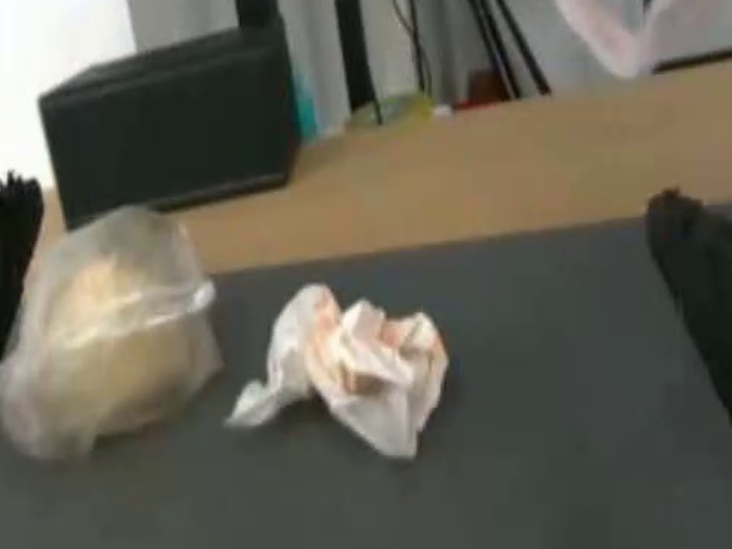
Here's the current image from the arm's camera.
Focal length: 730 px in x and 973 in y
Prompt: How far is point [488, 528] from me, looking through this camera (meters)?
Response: Roughly 0.255 meters from the viewpoint.

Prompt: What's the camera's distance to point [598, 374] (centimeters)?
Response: Roughly 31.2 centimeters.

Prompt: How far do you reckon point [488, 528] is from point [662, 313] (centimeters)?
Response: Close to 13.5 centimeters.

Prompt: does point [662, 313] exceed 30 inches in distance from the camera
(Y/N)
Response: N

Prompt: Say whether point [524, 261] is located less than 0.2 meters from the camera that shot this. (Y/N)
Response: N

